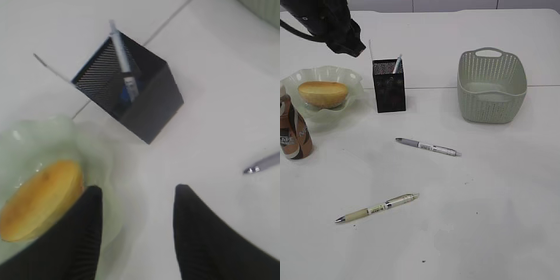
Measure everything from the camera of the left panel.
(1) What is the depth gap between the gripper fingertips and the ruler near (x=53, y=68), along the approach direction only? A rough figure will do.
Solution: 0.34 meters
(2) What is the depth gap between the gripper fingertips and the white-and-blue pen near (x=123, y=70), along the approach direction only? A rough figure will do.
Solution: 0.20 meters
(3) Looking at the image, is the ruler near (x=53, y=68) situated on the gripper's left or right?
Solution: left
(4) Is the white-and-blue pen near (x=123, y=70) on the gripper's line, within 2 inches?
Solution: yes
